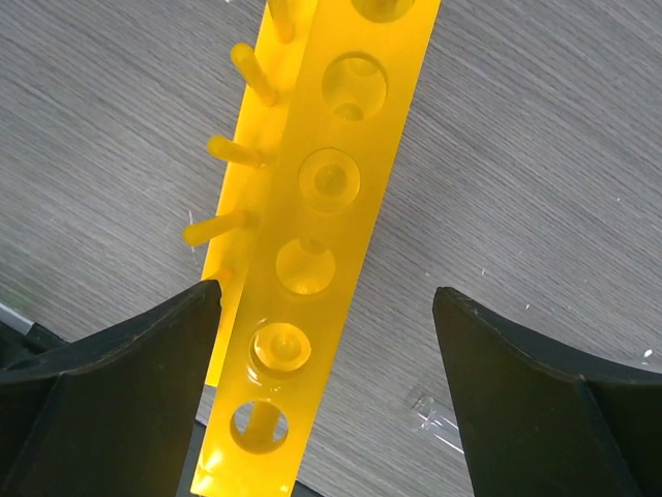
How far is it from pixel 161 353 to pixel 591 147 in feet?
0.775

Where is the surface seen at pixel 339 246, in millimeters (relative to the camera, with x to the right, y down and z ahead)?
(2, 0, 141)

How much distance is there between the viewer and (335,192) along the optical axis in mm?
139

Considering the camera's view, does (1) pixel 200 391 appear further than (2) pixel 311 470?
No

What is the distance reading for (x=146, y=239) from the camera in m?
0.232

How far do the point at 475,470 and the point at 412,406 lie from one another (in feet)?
0.477

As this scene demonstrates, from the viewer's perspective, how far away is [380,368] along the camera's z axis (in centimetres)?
24.3

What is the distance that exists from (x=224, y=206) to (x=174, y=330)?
0.106 m

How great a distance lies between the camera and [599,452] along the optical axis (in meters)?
0.061

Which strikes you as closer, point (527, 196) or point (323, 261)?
point (323, 261)

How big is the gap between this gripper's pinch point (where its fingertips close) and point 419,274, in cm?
10.0

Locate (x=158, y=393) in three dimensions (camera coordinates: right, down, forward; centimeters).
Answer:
(-4.2, 3.6, 9.8)

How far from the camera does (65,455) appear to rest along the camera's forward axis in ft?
0.217

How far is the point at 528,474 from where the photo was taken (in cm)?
8.1

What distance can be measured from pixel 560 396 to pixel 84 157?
0.816 feet

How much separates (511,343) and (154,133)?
0.209 m

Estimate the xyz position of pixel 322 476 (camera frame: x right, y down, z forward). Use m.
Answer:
(-0.007, 0.145, 0.255)

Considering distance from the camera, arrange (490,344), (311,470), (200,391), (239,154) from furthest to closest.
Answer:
(311,470) > (239,154) > (200,391) > (490,344)

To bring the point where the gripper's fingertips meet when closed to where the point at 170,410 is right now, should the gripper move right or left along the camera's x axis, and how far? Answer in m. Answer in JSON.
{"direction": "left", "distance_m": 0.040}

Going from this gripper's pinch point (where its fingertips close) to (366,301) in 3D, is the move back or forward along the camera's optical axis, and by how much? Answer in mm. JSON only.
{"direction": "forward", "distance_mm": 87}

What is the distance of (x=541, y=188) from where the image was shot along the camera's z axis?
0.740 ft

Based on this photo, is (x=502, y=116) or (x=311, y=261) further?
(x=502, y=116)

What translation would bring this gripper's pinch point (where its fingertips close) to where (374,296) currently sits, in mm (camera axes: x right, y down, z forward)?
(27, 10, 87)

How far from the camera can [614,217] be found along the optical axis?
0.228m

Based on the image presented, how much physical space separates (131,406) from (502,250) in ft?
0.671

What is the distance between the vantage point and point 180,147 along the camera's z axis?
223 mm

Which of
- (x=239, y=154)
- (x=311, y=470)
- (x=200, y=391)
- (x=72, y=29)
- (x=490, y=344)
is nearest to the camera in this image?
(x=490, y=344)
